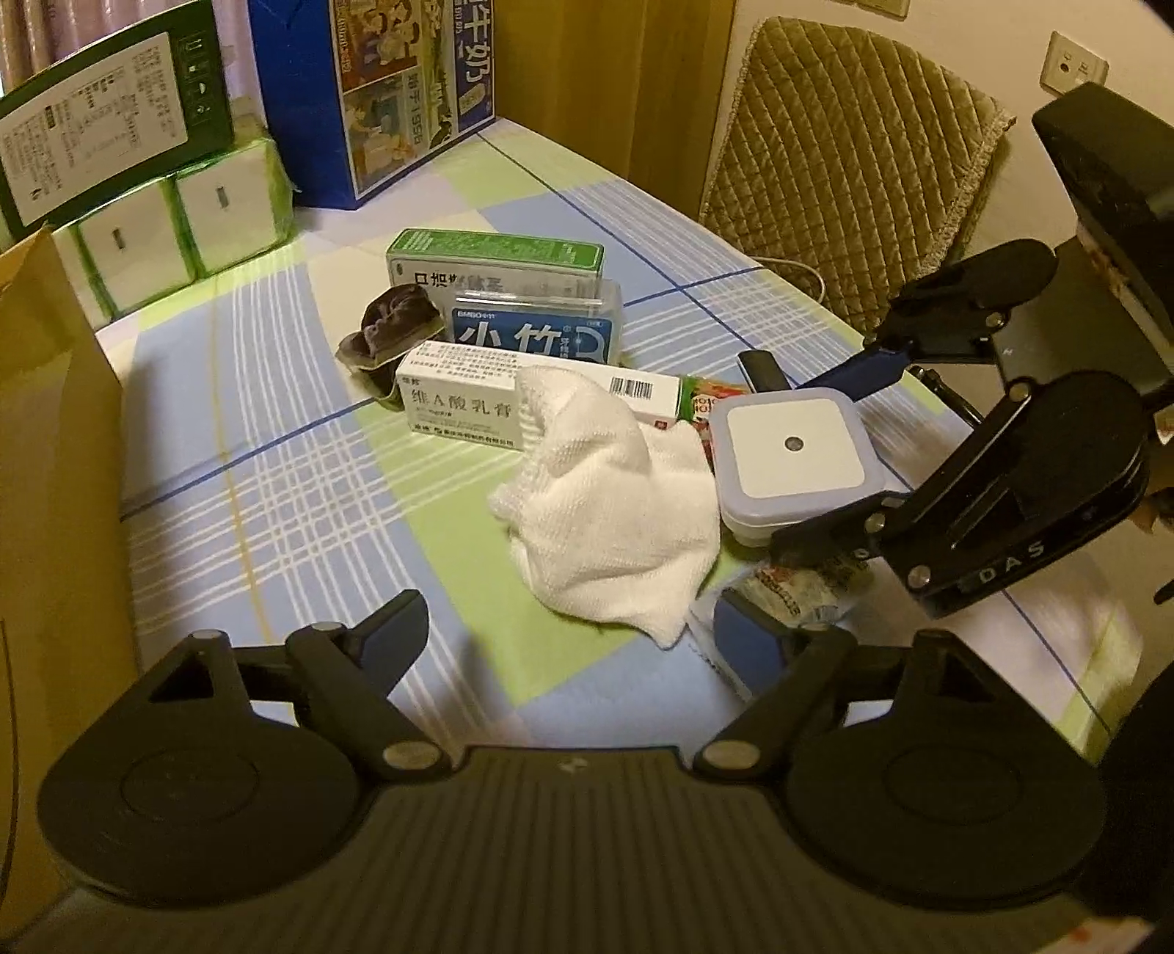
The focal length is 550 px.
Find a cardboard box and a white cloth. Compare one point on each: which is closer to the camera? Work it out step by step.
Cardboard box: at (458, 389), depth ≈ 23.9 cm
White cloth: at (609, 505), depth ≈ 18.7 cm
Compare the depths: 18.7 < 23.9
Answer: white cloth
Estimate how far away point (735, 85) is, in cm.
69.6
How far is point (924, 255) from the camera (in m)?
0.580
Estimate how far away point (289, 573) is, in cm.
21.0
